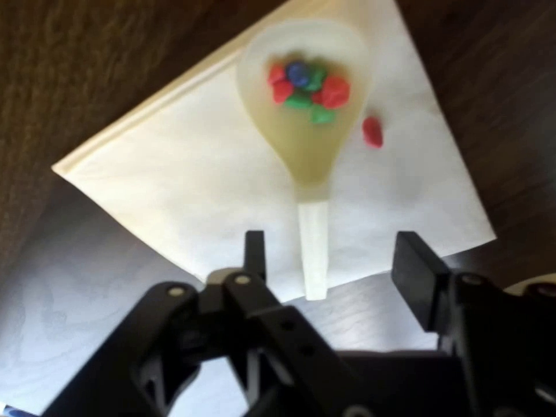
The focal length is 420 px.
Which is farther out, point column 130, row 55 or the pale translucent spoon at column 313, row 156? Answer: the pale translucent spoon at column 313, row 156
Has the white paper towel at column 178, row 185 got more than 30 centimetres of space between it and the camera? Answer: no
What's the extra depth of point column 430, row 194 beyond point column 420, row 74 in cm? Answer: approximately 3.6 centimetres
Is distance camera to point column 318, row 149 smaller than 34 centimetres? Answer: yes
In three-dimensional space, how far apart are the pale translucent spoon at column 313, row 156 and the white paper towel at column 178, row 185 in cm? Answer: approximately 5.3 centimetres
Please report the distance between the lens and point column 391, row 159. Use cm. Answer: approximately 15.0 centimetres
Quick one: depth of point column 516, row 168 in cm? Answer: approximately 15.4 centimetres
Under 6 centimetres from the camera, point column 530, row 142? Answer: no
